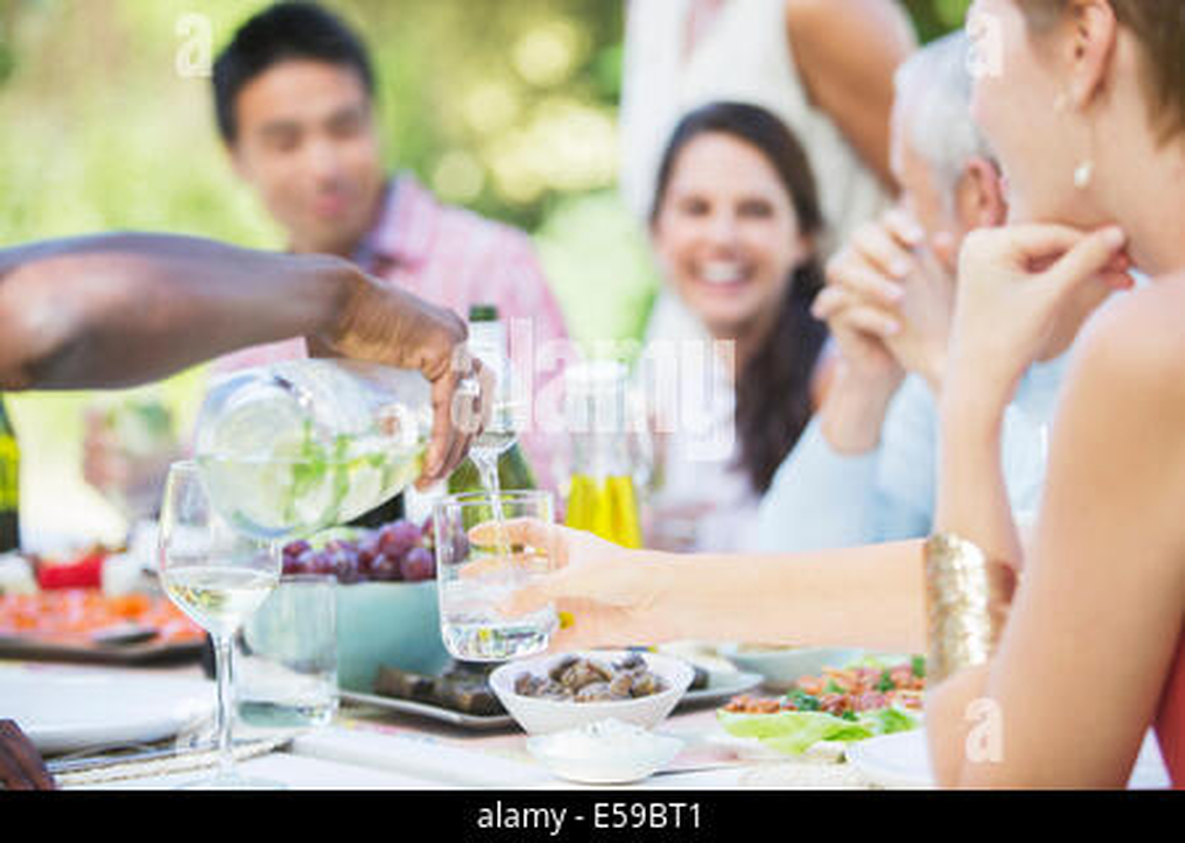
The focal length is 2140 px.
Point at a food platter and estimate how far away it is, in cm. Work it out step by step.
Position in the image: (504, 720)
Opposite edges: (346, 699), (757, 683)
Size in the image = √((757 - 346)² + (699 - 683)²) = 411 px
True size ≈ 30.7 cm
Depth = focal length · true size / size in the image = 2140 · 30.7 / 411 = 159.8 cm
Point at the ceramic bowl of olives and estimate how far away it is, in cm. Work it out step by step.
Position in the image: (591, 688)
Opposite edges: (496, 694), (691, 680)
Size in the image = √((691 - 496)² + (694 - 680)²) = 196 px
True size ≈ 13.1 cm
Depth = focal length · true size / size in the image = 2140 · 13.1 / 196 = 143.0 cm
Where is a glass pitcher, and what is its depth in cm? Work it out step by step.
Position in the image: (312, 443)
Opposite edges: (201, 467), (430, 414)
Size in the image = √((430 - 201)² + (467 - 414)²) = 235 px
True size ≈ 13.7 cm
Depth = focal length · true size / size in the image = 2140 · 13.7 / 235 = 124.8 cm
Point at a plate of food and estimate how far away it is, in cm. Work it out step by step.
Position in the image: (483, 704)
Opposite edges: (341, 694), (757, 683)
Size in the image = √((757 - 341)² + (694 - 683)²) = 416 px
True size ≈ 29.6 cm
Depth = focal length · true size / size in the image = 2140 · 29.6 / 416 = 152.3 cm
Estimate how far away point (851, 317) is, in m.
2.043
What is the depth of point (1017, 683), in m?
1.147
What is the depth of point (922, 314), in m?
2.024
